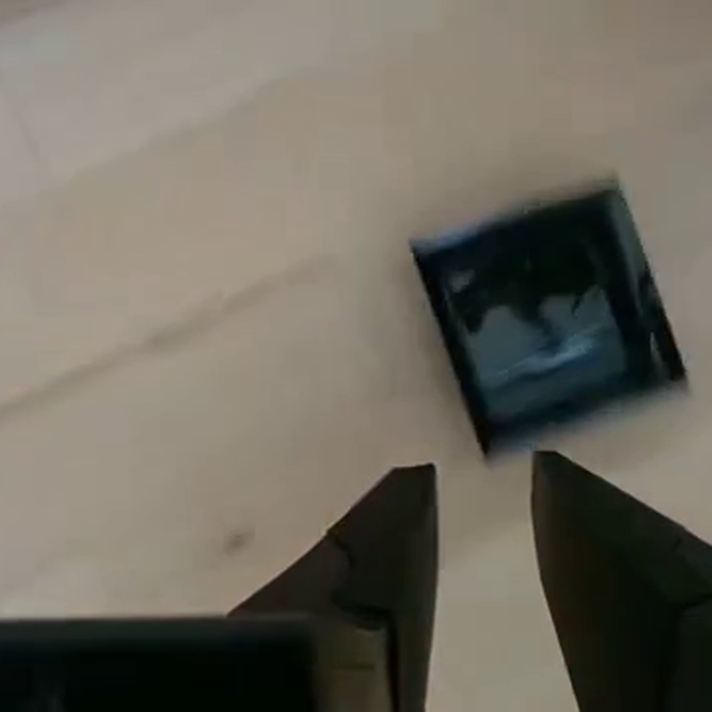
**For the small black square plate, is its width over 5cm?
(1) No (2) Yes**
2

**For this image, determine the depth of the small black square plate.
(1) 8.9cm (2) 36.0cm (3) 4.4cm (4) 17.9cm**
4

